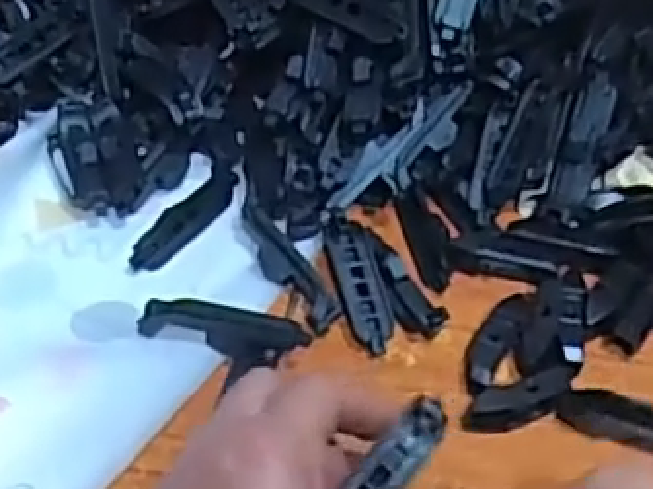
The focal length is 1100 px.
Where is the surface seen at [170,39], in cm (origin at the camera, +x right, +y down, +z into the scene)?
(-8.4, -11.0, 58.3)

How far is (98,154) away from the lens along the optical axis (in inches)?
20.90

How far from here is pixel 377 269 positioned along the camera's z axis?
1.647 feet

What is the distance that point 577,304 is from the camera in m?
0.49

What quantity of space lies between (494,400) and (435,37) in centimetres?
17.4

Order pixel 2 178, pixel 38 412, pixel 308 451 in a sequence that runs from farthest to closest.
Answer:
pixel 2 178 → pixel 38 412 → pixel 308 451

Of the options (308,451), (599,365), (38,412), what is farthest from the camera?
(599,365)

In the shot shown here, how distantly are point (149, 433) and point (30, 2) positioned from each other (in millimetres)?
297

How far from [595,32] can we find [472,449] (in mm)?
221

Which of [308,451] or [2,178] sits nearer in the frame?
[308,451]

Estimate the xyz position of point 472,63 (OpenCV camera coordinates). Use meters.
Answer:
(0.071, -0.089, 0.539)

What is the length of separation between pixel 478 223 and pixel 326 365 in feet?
0.35

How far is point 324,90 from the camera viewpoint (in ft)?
1.75

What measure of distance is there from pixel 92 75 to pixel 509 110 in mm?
214

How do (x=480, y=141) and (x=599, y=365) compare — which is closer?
(x=599, y=365)

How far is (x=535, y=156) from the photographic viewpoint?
534 millimetres

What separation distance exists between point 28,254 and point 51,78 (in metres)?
0.11

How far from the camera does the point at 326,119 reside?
0.53 meters

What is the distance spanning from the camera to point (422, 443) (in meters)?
0.41

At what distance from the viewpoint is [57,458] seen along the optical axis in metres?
0.43

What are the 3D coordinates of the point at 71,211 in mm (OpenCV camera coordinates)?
(-127, -16, 542)

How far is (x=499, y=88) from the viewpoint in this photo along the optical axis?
544 mm

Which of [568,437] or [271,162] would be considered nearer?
[568,437]
